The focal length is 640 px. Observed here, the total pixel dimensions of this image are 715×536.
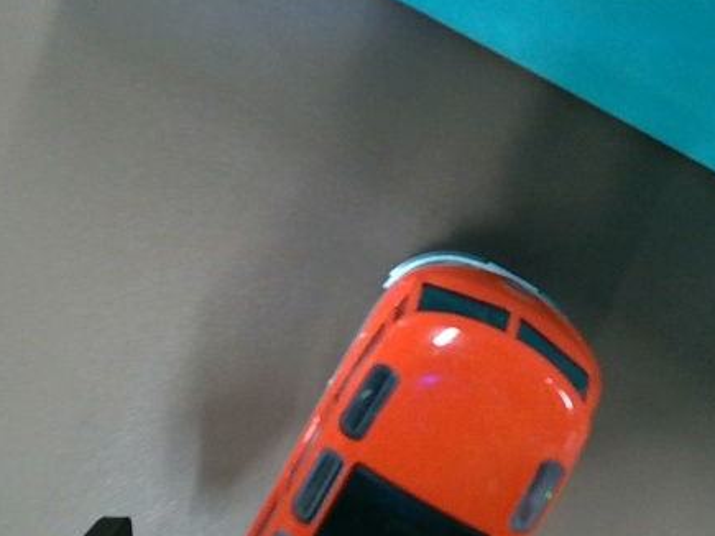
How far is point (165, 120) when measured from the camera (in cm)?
17.1

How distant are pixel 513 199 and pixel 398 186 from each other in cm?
3.0

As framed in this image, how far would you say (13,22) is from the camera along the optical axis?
0.571ft

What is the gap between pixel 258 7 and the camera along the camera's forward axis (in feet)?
0.551

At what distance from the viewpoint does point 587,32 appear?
0.115 m

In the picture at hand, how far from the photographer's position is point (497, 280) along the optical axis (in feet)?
0.458

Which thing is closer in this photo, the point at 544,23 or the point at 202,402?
the point at 544,23

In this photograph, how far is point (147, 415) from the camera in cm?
17.3

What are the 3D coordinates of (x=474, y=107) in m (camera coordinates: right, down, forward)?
(0.030, -0.041, 0.163)

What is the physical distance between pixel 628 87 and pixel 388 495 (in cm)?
9.5

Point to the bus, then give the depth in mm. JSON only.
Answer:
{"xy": [470, 402], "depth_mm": 113}

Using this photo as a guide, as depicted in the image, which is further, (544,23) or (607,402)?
(607,402)

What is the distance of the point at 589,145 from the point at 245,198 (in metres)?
0.089

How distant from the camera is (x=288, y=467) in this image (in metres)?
0.135

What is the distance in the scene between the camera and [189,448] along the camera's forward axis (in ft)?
0.565

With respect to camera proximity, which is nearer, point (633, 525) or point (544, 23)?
point (544, 23)

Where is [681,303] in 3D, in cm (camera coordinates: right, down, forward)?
(8.3, 0.9, 16.0)

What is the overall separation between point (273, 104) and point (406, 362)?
0.281 ft
